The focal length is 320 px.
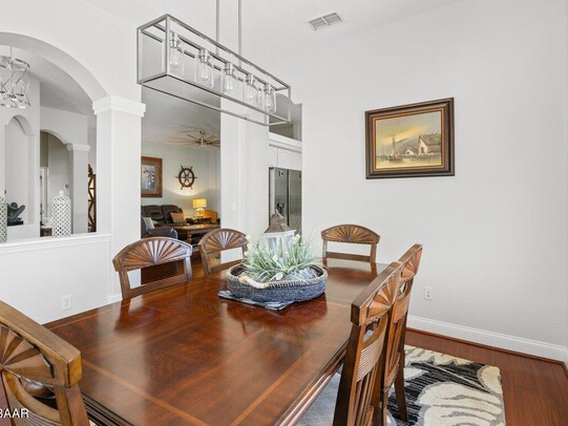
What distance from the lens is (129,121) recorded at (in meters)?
3.09

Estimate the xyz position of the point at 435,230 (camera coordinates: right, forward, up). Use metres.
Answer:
(1.35, 2.92, -0.15)

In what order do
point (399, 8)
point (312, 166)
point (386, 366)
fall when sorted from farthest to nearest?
point (312, 166), point (399, 8), point (386, 366)

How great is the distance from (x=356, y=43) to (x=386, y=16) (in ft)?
1.24

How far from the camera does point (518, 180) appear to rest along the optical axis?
256 cm

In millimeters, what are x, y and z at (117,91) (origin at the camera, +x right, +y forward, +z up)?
(-1549, 2968, 1124)

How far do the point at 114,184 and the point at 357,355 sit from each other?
9.35 ft

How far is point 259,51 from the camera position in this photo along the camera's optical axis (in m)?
3.65

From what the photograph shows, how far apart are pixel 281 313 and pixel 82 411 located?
82 centimetres

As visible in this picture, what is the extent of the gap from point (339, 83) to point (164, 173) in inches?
271

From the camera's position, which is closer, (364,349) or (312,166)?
(364,349)

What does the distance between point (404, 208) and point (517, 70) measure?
137 centimetres

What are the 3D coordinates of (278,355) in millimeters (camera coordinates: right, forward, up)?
(-16, 952, -415)

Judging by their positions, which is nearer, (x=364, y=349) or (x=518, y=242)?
(x=364, y=349)

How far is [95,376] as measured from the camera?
0.83 meters

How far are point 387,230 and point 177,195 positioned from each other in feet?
24.5

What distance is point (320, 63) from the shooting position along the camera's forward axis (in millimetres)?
3505

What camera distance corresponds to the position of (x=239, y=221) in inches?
159

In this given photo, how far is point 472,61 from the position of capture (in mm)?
2727

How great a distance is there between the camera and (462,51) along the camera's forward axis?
109 inches

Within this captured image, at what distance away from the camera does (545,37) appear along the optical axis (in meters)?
2.46

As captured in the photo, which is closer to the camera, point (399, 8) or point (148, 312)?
point (148, 312)

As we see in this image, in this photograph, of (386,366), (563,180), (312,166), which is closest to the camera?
(386,366)
